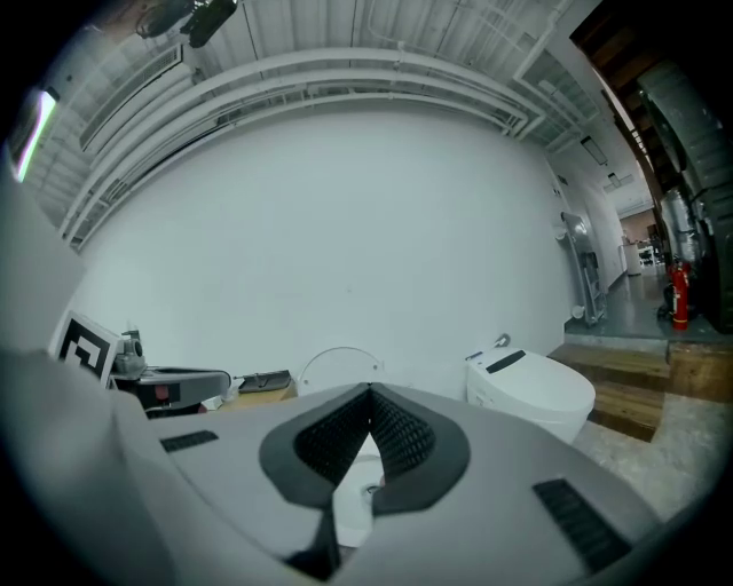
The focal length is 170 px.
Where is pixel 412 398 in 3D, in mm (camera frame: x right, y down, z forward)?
(24, 56, 85)

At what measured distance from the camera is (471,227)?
1.011 metres

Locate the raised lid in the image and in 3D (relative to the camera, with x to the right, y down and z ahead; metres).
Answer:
[341, 363], at (-0.106, 0.263, 0.644)

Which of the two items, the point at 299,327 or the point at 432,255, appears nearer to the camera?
the point at 299,327

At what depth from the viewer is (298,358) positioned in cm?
83.5

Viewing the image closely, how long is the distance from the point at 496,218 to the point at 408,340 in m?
1.111

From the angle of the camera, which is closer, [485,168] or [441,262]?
[441,262]

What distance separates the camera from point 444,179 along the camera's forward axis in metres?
1.019

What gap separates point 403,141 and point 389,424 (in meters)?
1.548

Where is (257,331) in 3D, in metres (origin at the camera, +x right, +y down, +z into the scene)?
(-0.595, 0.188, 0.818)

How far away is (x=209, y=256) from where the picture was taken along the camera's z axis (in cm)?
80.4

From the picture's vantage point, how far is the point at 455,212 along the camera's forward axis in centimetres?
100.4

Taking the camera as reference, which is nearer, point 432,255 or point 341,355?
point 341,355

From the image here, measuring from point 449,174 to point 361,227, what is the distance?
0.800 m

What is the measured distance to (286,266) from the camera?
2.819ft

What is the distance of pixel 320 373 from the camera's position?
2.061 feet

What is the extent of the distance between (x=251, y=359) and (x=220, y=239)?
72.7 cm

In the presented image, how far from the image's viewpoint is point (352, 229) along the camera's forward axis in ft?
3.001
